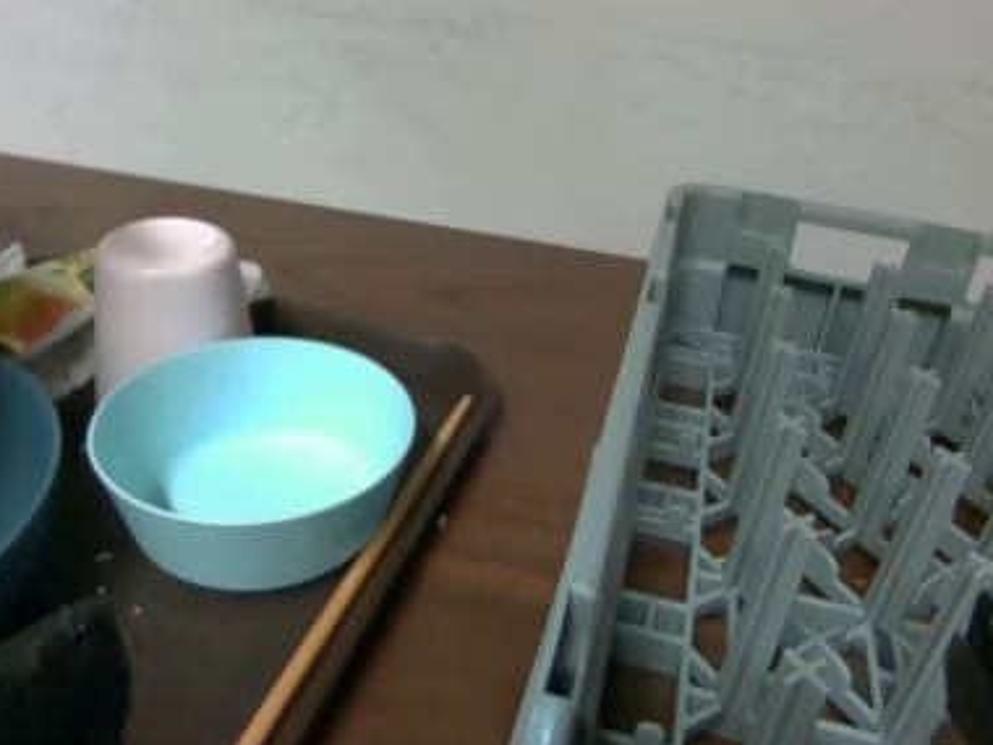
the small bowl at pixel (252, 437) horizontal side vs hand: Left.
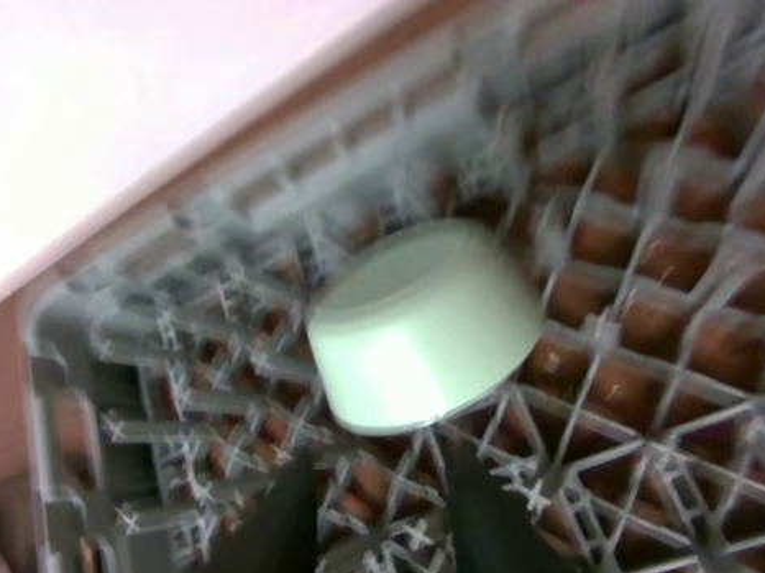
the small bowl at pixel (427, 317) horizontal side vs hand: Right.
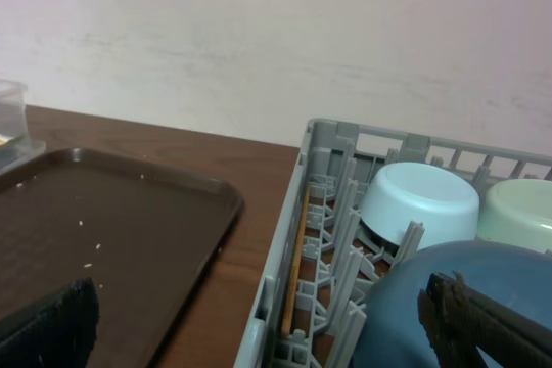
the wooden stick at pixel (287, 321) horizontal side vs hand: Right.
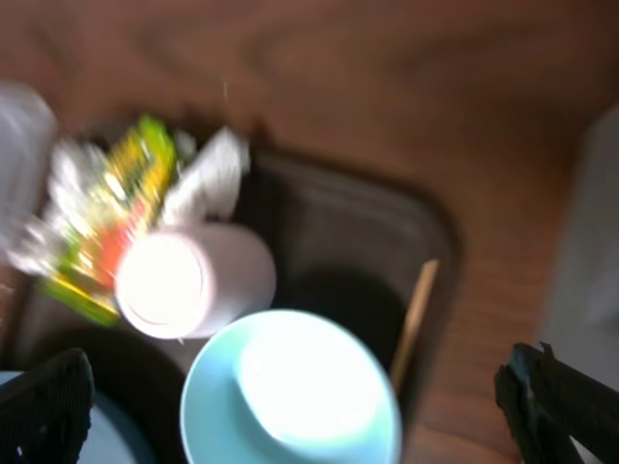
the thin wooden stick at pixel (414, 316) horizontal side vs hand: Right.
